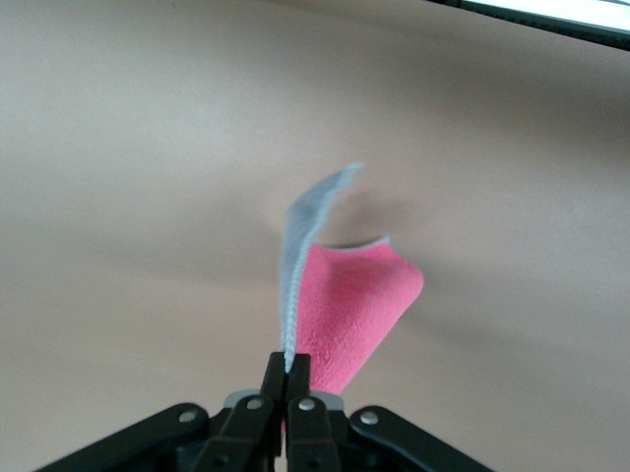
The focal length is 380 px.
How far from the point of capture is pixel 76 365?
50.0cm

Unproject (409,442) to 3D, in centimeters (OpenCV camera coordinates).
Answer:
(2.4, 5.3, 9.8)

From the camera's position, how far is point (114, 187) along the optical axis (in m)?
0.466

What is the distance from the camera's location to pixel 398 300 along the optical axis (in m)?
0.425

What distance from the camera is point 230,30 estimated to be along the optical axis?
17.10 inches

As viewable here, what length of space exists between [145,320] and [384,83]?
16.20 inches

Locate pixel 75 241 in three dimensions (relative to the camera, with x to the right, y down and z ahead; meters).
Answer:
(-0.307, 0.005, 0.479)

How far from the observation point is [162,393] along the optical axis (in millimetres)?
496

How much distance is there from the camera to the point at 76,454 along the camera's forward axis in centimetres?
9.4

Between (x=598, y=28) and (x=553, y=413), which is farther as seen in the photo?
(x=553, y=413)

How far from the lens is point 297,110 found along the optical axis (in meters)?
0.439

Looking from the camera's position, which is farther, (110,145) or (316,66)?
(110,145)

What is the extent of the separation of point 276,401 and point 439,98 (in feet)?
1.305

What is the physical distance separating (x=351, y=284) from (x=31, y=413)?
47.6 centimetres

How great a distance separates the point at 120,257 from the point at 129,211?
0.059 m

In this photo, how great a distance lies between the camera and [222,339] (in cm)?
48.0
